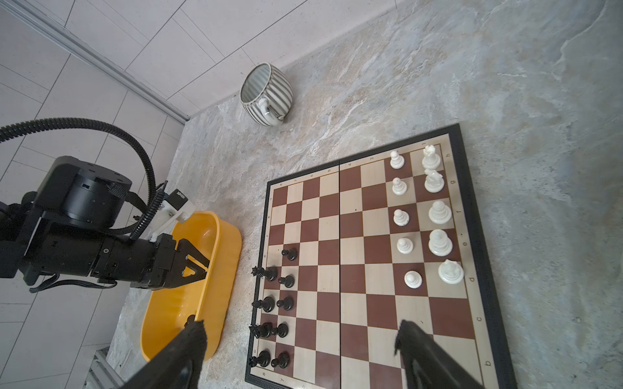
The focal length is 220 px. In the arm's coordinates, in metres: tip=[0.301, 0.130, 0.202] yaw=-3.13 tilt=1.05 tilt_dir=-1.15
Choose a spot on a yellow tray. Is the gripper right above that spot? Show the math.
Yellow tray: at (206, 226)
Where the gripper would land: (397, 327)
Gap right in the image ~ -0.348 m
Gap up in the image ~ 0.181 m
Image right, in the arm's axes = (cos(yaw), sin(yaw)) = (cos(-3.13), sin(-3.13)) = (-1.000, -0.012)
Image up, in the arm's axes = (-sin(yaw), cos(yaw)) = (0.012, -1.000)
Move = gap right * image right + gap up * image up = -0.348 * (-1.000, -0.012) + 0.181 * (0.012, -1.000) = (0.350, -0.177) m
New position = tip + move = (0.301, 0.130) + (0.350, -0.177) = (0.651, -0.047) m
Length of the move = sqrt(0.350**2 + (-0.177)**2) = 0.392 m
Lined up (within 0.02 m)? 0.392 >= 0.02, so no
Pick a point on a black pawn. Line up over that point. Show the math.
Black pawn: at (284, 280)
Where the gripper would land: (397, 327)
Gap right in the image ~ -0.126 m
Gap up in the image ~ 0.053 m
Image right, in the arm's axes = (cos(yaw), sin(yaw)) = (cos(-3.13), sin(-3.13)) = (-1.000, -0.012)
Image up, in the arm's axes = (-sin(yaw), cos(yaw)) = (0.012, -1.000)
Move = gap right * image right + gap up * image up = -0.126 * (-1.000, -0.012) + 0.053 * (0.012, -1.000) = (0.127, -0.051) m
New position = tip + move = (0.301, 0.130) + (0.127, -0.051) = (0.428, 0.079) m
Length of the move = sqrt(0.127**2 + (-0.051)**2) = 0.137 m
Already lined up (within 0.02 m)? 0.137 >= 0.02, so no
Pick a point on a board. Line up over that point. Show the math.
Board: at (332, 206)
Where the gripper would land: (397, 327)
Gap right in the image ~ -0.056 m
Gap up in the image ~ 0.143 m
Image right, in the arm's axes = (cos(yaw), sin(yaw)) = (cos(-3.13), sin(-3.13)) = (-1.000, -0.012)
Image up, in the arm's axes = (-sin(yaw), cos(yaw)) = (0.012, -1.000)
Move = gap right * image right + gap up * image up = -0.056 * (-1.000, -0.012) + 0.143 * (0.012, -1.000) = (0.058, -0.142) m
New position = tip + move = (0.301, 0.130) + (0.058, -0.142) = (0.359, -0.012) m
Length of the move = sqrt(0.058**2 + (-0.142)**2) = 0.153 m
Already lined up (within 0.02 m)? 0.153 >= 0.02, so no
